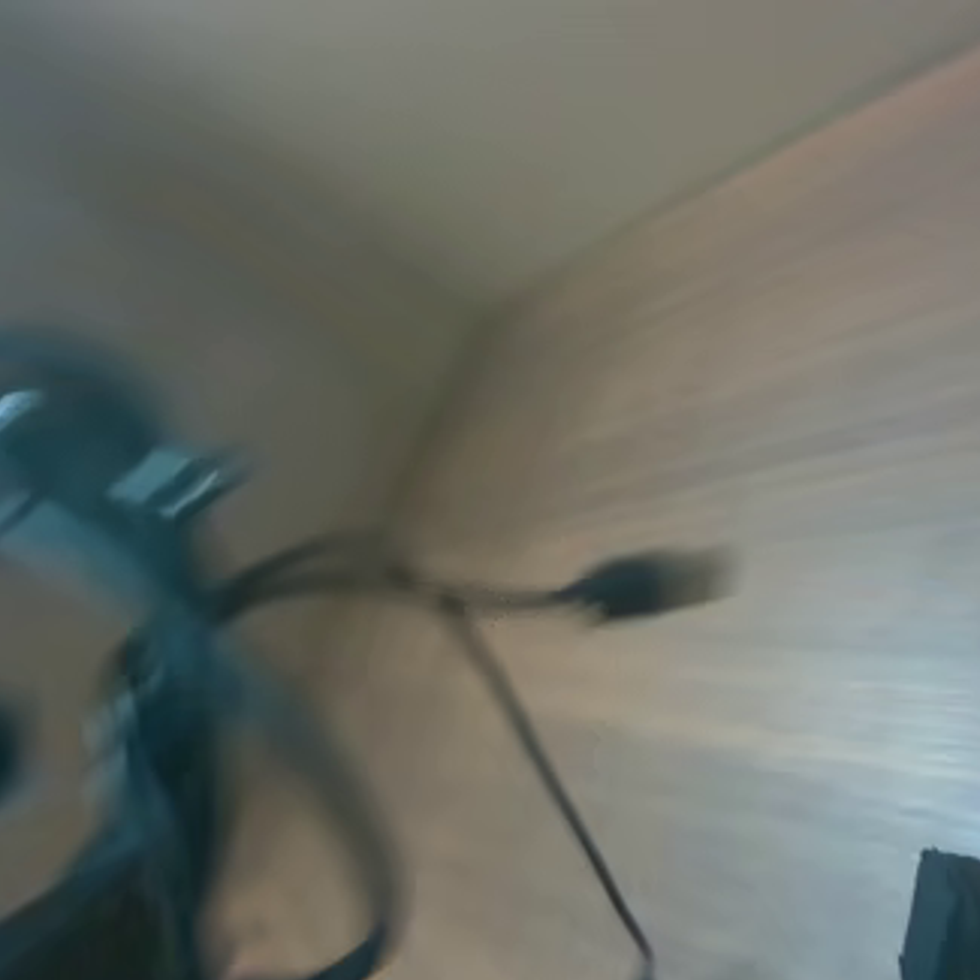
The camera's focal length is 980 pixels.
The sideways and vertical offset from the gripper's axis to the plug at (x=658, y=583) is 5.1 centimeters right and 15.3 centimeters down.
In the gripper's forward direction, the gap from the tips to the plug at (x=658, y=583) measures 36.8 centimeters.
